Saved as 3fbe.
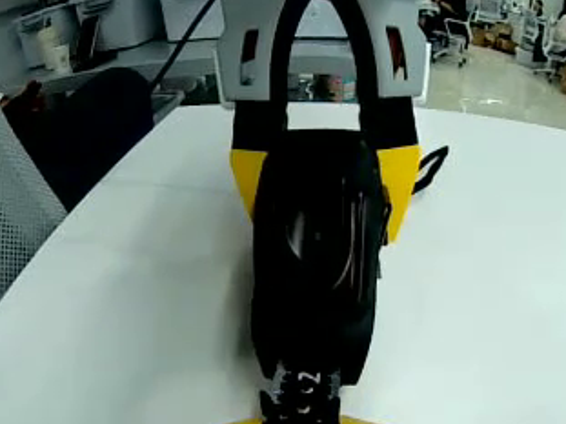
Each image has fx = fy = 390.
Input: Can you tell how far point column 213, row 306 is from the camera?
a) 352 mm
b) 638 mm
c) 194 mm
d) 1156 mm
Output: c
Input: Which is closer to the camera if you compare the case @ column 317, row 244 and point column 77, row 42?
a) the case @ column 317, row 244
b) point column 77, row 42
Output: a
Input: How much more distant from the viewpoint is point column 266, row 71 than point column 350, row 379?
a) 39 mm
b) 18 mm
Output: a
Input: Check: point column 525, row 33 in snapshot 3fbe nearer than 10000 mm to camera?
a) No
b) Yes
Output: b
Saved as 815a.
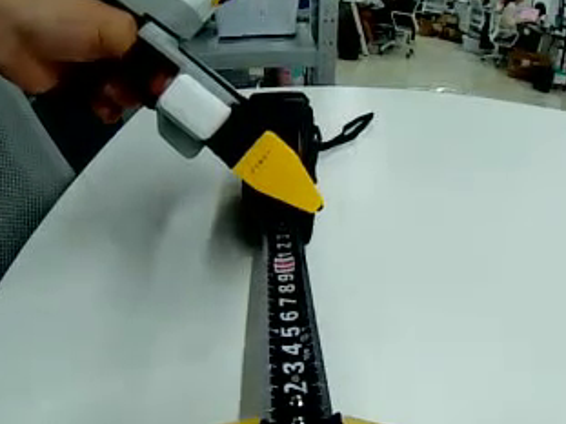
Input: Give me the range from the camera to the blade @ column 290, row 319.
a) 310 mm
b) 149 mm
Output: b
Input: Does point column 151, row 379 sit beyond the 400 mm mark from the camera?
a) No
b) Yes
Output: a
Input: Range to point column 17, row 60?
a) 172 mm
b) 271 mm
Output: a
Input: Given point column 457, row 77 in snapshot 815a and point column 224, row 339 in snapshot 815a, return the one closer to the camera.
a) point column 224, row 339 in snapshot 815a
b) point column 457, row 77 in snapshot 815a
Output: a
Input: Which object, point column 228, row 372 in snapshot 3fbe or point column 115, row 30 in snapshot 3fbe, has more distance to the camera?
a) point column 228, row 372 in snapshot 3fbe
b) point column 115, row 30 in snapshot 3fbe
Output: b
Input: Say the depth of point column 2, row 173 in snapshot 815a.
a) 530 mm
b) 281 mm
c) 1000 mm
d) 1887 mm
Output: b
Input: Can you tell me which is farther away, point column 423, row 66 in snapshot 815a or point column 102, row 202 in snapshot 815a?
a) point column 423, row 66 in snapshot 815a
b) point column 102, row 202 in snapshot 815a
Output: a
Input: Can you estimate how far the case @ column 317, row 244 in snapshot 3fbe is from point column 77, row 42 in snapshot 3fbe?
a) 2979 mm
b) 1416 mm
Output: b
